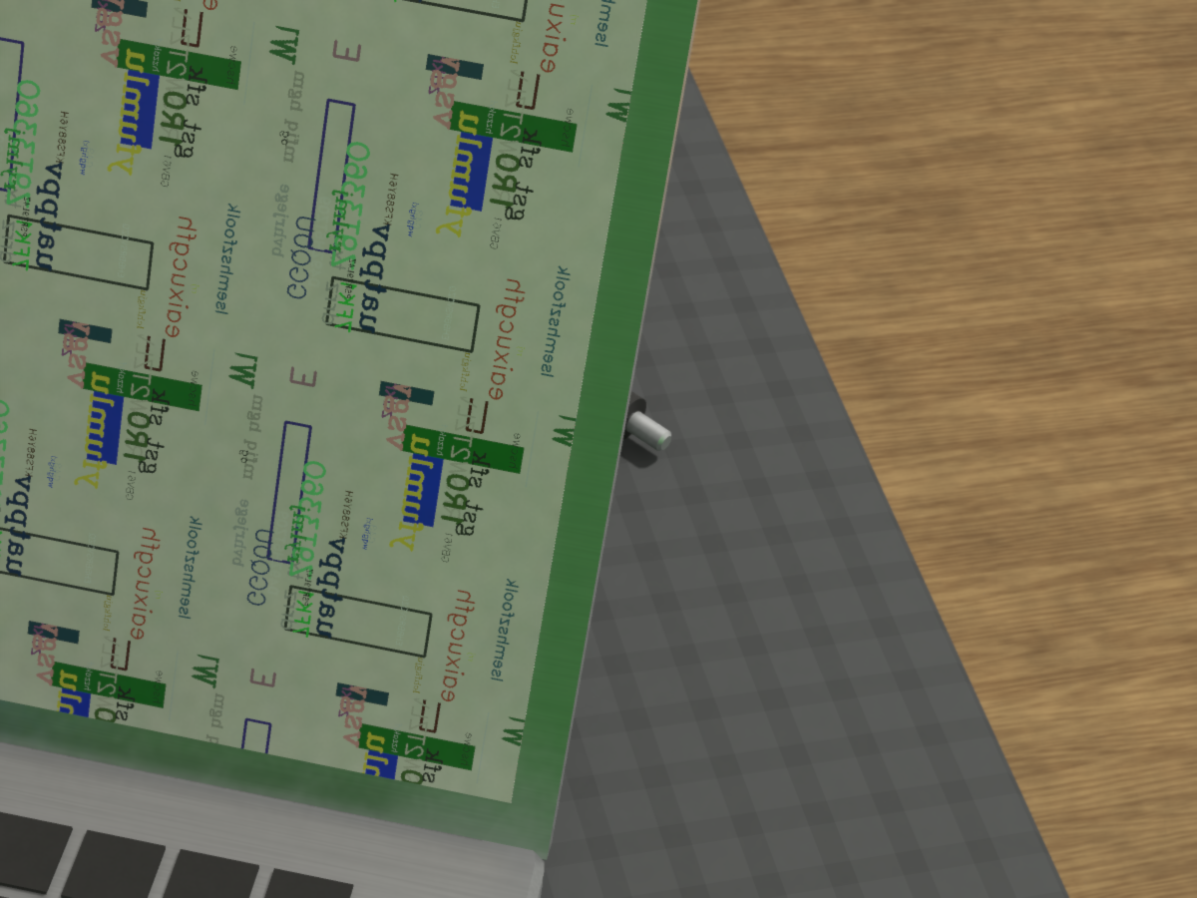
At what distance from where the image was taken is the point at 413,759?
1.684 ft

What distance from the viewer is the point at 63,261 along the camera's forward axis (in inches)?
19.33

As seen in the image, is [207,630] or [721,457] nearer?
[207,630]

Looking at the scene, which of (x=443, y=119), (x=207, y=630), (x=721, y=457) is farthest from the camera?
(x=721, y=457)

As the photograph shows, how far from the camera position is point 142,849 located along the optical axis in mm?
507

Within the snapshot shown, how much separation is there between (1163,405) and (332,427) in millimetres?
1582

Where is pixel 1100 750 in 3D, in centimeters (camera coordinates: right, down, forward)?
(34.0, 20.4, 174.6)

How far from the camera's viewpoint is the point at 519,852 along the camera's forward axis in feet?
1.693

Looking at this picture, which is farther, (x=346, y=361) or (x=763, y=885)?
(x=763, y=885)

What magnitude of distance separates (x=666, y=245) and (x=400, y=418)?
0.194 meters

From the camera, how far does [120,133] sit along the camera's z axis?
0.482 m

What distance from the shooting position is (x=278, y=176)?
48.1cm

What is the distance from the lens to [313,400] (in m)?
0.493

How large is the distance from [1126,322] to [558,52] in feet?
5.425

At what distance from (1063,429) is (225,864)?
1.527 metres

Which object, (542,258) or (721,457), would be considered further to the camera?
(721,457)

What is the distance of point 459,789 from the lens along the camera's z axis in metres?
0.514

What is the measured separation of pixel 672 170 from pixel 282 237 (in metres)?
0.227

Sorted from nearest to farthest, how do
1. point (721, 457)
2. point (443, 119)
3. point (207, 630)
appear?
point (443, 119)
point (207, 630)
point (721, 457)

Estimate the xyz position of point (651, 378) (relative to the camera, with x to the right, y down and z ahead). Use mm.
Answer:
(13, -17, 636)

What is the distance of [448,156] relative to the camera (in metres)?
0.476

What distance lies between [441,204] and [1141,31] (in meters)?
1.978

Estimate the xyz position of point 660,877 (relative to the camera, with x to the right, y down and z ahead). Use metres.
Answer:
(0.013, 0.088, 0.530)
